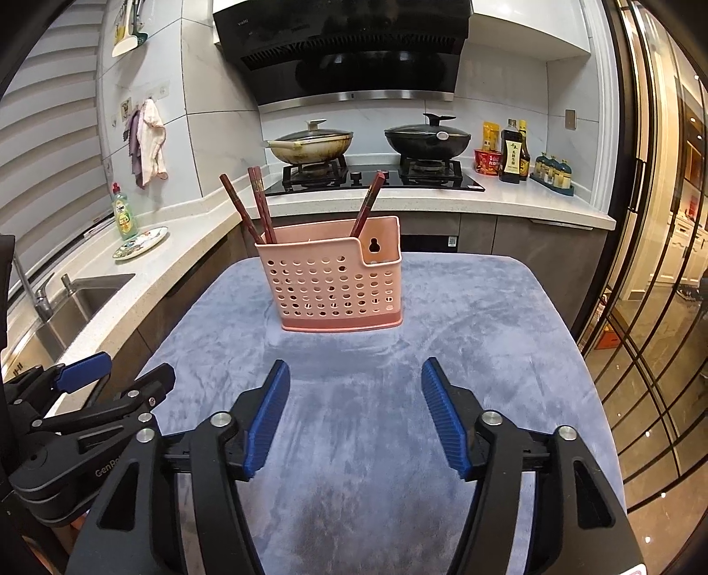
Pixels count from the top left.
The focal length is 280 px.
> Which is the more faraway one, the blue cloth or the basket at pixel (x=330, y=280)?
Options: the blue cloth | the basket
the basket
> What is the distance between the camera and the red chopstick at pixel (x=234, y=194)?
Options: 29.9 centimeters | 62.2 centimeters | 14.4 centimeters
29.9 centimeters
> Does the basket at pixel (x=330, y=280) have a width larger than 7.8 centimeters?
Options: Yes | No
Yes
